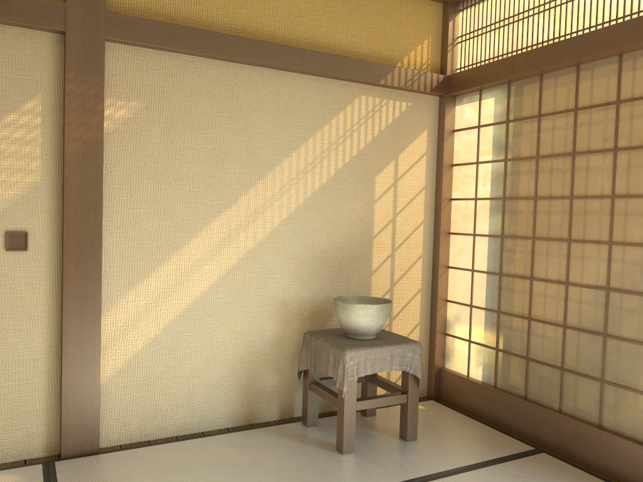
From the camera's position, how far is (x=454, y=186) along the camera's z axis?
4065mm

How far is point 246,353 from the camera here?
348 centimetres

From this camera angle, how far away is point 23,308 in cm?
288

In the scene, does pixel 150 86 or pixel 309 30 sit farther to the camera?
pixel 309 30

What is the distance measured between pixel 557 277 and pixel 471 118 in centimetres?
129

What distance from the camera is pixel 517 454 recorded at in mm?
3160

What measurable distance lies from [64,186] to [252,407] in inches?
68.1

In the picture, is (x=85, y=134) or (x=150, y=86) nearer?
(x=85, y=134)

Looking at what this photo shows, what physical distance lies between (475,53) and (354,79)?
926mm

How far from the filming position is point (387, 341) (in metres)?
3.28

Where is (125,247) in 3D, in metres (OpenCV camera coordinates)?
(-1.09, 0.04, 3.10)

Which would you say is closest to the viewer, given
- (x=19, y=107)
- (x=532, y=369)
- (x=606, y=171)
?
(x=19, y=107)

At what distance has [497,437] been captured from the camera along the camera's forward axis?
3408 mm

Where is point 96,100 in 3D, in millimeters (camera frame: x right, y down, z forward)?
(-1181, -736, 2921)

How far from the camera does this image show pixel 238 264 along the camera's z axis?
3.42 m

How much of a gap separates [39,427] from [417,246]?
2.64 meters

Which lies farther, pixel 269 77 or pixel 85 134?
pixel 269 77

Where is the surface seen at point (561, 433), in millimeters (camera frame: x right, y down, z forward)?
(1376, 1105, 3197)

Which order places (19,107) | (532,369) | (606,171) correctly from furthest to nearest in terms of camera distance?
(532,369)
(606,171)
(19,107)

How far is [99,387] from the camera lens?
3007mm

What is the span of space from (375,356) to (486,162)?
5.18 feet

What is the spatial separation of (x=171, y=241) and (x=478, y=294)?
208 cm

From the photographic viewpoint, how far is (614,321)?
297cm
